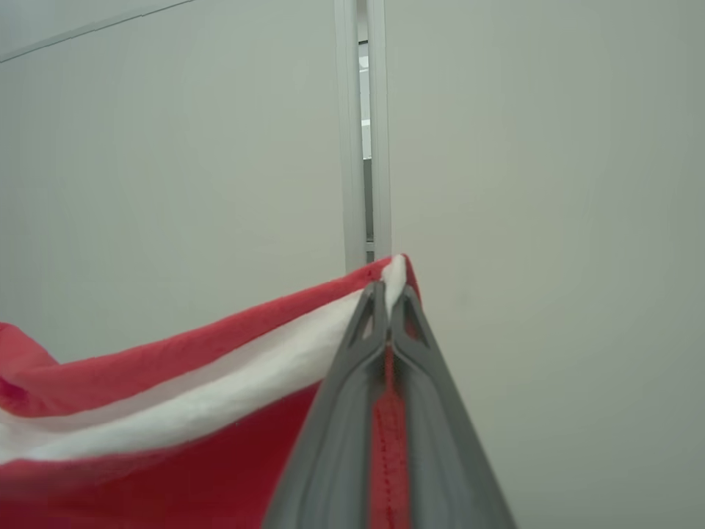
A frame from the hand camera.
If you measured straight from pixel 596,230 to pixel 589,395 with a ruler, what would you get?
I get 9.9 inches.

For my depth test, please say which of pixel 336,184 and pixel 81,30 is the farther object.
That would be pixel 81,30.

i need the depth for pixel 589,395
The depth is 20.7 inches.

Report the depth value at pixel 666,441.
I'd estimate 19.4 inches.

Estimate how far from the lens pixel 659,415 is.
Approximately 19.5 inches.

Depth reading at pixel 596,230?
Close to 20.4 inches.

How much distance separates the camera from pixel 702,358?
Depth: 18.7 inches.

